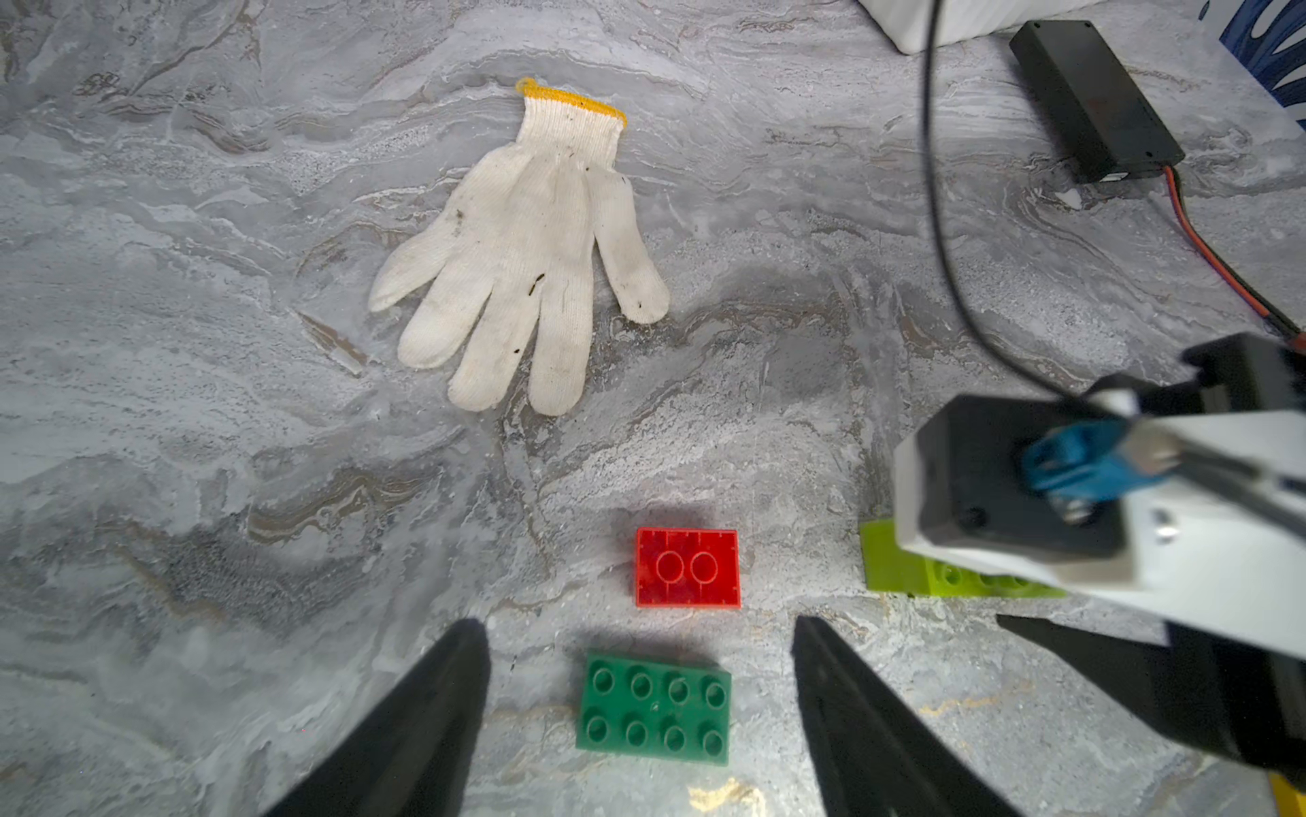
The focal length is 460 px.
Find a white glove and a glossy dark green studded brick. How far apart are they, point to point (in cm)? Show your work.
White glove: at (505, 248), depth ≈ 27.0 cm
Glossy dark green studded brick: at (655, 710), depth ≈ 19.4 cm
Gap in the image plane ≈ 22.3 cm
Depth gap = 27.0 − 19.4 = 7.6 cm
Distance = √(gap in the image plane² + depth gap²) = √(22.3² + 7.6²) = 23.6 cm
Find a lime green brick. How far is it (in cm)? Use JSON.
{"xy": [900, 571], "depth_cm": 21.4}
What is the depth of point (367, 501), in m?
0.224
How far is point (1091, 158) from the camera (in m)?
0.342
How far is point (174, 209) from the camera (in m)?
0.265
